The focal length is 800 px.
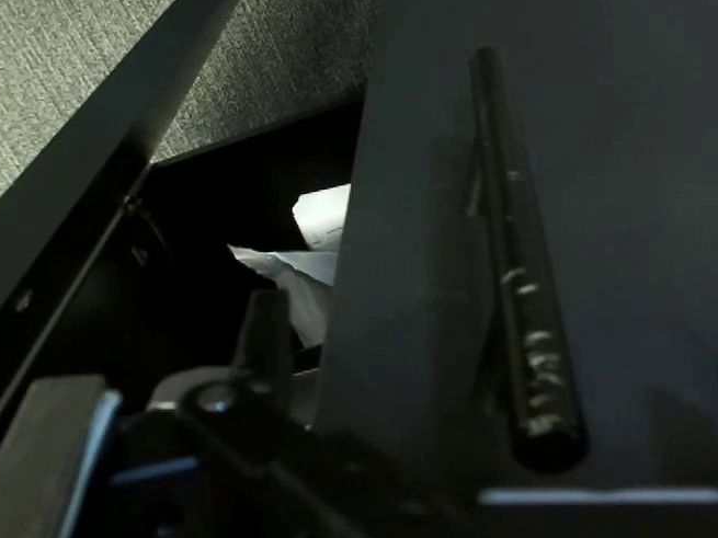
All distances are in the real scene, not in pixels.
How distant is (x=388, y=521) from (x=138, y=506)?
0.047 m

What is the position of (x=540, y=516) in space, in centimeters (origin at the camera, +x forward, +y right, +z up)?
(8.9, 2.0, -2.7)

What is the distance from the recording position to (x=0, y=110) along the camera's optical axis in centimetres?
90.3

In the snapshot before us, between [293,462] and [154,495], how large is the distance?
3.2 cm

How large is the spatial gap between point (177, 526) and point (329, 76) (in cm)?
76.4

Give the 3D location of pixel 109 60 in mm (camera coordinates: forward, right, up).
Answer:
(858, -267, 224)

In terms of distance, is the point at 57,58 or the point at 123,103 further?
the point at 57,58

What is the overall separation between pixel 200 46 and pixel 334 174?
41.5cm

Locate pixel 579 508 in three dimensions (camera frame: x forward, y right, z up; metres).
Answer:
(0.095, 0.026, -0.028)

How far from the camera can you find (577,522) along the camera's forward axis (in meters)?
0.092

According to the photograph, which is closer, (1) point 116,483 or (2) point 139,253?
(1) point 116,483

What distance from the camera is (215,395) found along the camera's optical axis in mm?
114

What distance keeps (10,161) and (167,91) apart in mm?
673

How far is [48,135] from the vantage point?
0.917 meters

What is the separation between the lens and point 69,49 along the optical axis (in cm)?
85.4

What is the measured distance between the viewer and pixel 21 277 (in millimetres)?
229

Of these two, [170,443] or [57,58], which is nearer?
[170,443]

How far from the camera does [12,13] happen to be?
2.745 ft

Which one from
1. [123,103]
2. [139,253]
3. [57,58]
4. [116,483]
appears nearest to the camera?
[116,483]

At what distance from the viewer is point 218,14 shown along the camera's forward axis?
0.443 m

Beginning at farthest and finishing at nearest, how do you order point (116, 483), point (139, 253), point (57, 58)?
point (57, 58), point (139, 253), point (116, 483)

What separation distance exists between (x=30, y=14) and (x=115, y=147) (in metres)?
0.634

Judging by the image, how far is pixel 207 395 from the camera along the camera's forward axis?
4.49 inches
